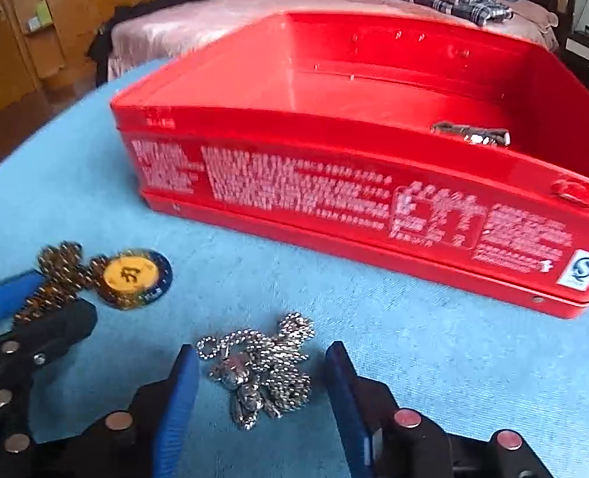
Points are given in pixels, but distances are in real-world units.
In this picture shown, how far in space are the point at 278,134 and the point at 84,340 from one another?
120 mm

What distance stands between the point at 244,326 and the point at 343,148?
7.7 centimetres

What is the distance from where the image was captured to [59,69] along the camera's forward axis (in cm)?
238.8

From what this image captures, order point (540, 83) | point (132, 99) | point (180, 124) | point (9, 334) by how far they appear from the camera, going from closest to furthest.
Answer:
1. point (9, 334)
2. point (180, 124)
3. point (132, 99)
4. point (540, 83)

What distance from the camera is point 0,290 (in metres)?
0.130

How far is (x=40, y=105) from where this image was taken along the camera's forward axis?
7.412ft

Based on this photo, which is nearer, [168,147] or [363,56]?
[168,147]

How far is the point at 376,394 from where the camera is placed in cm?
8.8

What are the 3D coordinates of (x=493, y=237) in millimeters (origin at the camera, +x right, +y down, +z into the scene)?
(74, -2, 117)

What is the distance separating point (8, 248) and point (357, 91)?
30.2 cm

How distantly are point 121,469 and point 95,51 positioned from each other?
80.52 inches

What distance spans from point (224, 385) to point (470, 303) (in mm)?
105

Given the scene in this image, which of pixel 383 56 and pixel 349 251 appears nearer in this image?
pixel 349 251

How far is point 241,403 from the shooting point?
0.367 feet

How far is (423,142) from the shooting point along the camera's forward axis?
10.5cm

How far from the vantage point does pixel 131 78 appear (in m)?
0.409

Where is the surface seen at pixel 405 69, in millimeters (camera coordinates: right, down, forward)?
(104, -155, 290)

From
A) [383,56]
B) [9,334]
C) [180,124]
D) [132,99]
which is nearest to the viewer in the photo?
[9,334]

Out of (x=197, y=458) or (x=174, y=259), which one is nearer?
(x=197, y=458)

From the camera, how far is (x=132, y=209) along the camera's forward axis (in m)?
0.197

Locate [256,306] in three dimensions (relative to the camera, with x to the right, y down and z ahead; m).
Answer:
(-0.016, 0.028, 0.144)

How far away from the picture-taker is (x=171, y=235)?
7.01 inches

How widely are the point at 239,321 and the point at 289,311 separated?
0.067ft
